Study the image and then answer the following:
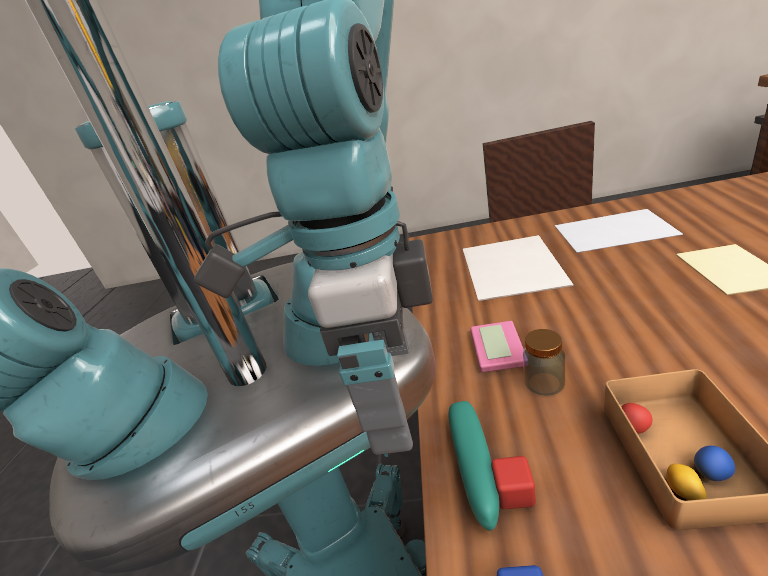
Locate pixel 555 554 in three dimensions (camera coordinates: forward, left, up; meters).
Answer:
(0.517, -0.211, -0.327)

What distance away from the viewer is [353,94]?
202 millimetres

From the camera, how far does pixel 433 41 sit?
2.622 meters

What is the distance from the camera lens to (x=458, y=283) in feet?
3.596

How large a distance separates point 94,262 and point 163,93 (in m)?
1.589

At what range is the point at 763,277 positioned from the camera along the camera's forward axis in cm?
86.1

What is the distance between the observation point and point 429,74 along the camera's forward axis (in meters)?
2.716

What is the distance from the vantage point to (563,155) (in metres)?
1.751

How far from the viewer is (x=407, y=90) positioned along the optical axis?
9.082ft

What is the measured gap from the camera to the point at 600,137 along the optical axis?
288.5 cm

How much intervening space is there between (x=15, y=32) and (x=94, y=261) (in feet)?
5.341

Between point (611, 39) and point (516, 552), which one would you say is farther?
point (611, 39)

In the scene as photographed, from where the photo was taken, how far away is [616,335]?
81.4cm

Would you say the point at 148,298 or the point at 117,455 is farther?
the point at 148,298

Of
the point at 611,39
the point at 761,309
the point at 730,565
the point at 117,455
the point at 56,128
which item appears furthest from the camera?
the point at 56,128

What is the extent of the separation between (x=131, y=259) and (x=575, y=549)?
3.803 meters

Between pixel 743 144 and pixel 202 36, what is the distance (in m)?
3.656

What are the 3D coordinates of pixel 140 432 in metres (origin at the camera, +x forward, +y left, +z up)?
(0.448, 0.259, -0.154)

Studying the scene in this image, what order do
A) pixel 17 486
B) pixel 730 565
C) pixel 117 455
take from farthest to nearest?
1. pixel 17 486
2. pixel 730 565
3. pixel 117 455

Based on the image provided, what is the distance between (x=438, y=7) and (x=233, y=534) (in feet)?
9.443

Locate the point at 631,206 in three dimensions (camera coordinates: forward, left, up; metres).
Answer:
(1.259, -0.740, 0.244)

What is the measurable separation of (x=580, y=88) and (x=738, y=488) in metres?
2.815

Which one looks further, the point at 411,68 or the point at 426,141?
the point at 426,141
